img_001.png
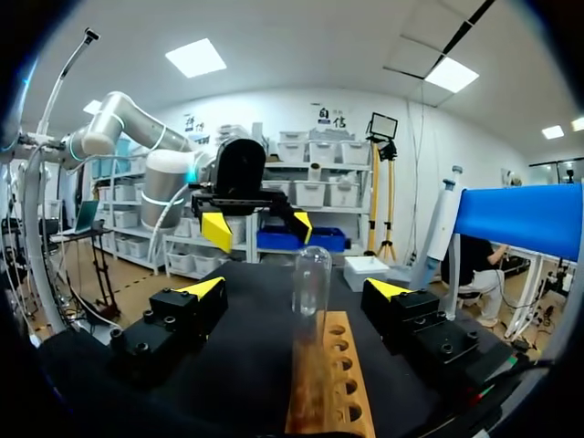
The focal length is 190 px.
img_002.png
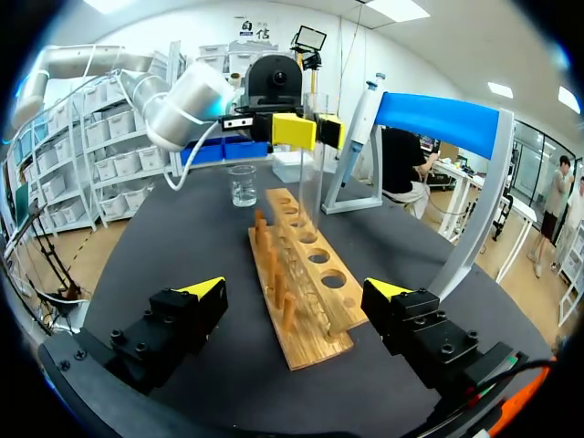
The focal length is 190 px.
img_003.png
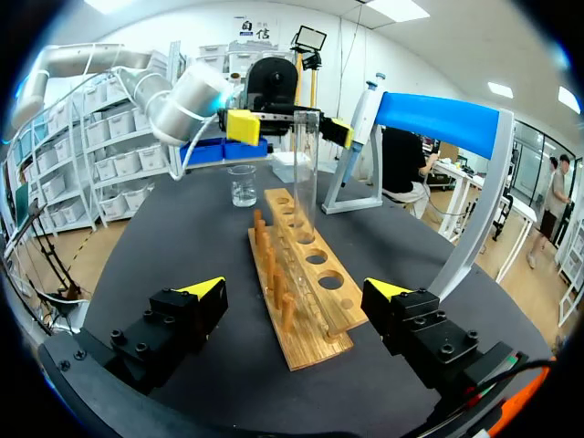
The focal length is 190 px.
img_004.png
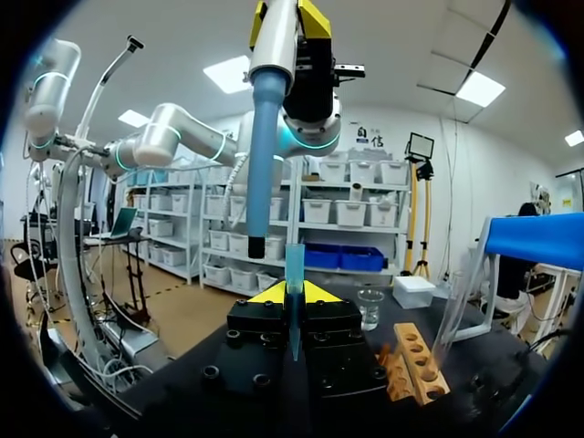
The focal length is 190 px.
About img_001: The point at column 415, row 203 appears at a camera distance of 2.21 m.
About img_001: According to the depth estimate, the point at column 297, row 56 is 1.65 m from the camera.
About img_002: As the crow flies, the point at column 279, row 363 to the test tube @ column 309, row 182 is 0.18 m.
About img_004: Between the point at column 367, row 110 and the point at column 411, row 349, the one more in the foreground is the point at column 411, row 349.
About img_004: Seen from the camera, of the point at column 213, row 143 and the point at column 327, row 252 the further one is the point at column 327, row 252.
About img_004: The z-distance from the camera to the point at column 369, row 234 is 2.25 m.
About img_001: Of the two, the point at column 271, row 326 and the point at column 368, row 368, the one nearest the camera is the point at column 368, row 368.
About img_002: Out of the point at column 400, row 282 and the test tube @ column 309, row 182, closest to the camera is the test tube @ column 309, row 182.
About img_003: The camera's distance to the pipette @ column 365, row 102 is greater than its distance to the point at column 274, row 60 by 0.09 m.
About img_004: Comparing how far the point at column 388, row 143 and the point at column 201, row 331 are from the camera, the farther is the point at column 388, row 143.
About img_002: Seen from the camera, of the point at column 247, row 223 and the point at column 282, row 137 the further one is the point at column 247, row 223.
